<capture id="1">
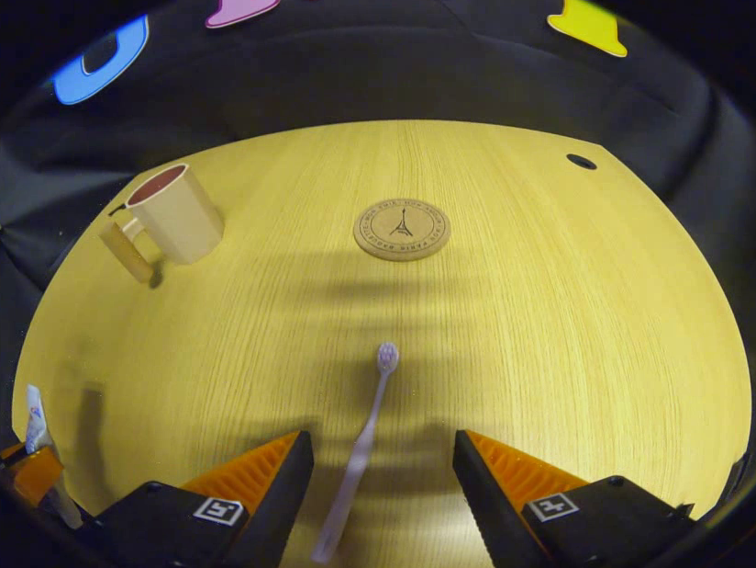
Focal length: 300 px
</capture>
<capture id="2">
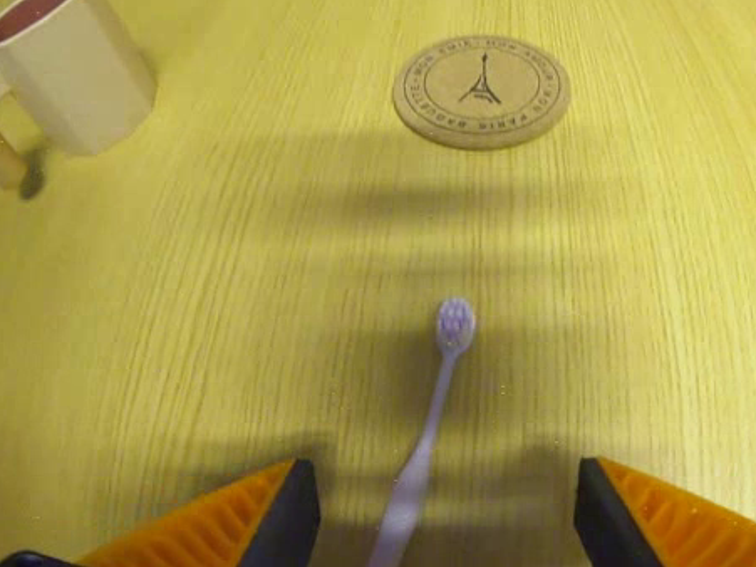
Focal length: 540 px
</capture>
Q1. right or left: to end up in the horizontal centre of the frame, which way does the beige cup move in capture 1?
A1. right

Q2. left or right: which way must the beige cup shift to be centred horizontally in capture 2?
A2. right

